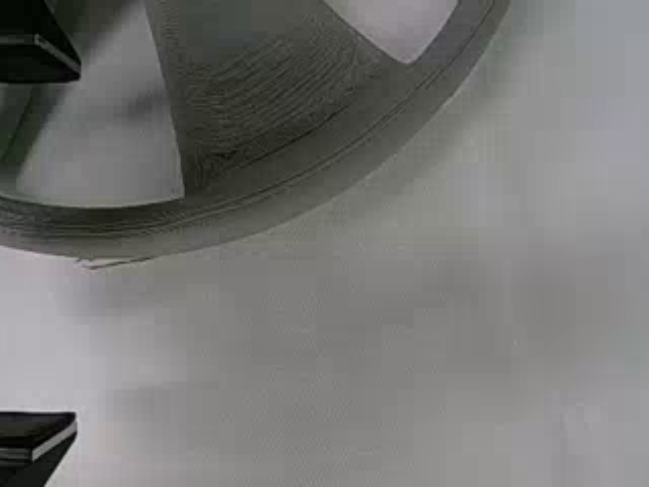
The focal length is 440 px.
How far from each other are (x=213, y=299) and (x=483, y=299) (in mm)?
108

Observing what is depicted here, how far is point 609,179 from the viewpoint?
18.1 centimetres

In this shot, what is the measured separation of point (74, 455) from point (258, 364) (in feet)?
0.280

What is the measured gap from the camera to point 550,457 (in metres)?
0.176

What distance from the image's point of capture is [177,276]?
0.572 ft

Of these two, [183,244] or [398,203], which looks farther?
[398,203]

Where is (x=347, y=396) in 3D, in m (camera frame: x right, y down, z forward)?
(0.009, 0.061, 0.174)

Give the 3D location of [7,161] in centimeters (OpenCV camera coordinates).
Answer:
(-13.2, -3.4, 17.2)

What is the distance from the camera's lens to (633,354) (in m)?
0.178

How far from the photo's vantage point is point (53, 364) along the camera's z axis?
171mm

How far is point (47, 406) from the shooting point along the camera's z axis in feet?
0.559

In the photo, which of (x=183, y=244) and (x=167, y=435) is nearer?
(x=183, y=244)

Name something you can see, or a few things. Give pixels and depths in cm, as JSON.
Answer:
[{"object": "white table", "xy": [349, 366], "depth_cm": 17.5}, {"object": "gray spoked wheel", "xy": [268, 183], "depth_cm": 13.5}]

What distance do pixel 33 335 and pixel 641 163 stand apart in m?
0.256

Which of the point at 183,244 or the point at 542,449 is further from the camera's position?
the point at 542,449

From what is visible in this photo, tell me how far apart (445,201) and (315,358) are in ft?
0.266

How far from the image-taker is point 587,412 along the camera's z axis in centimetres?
17.7

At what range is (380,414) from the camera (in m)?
0.174
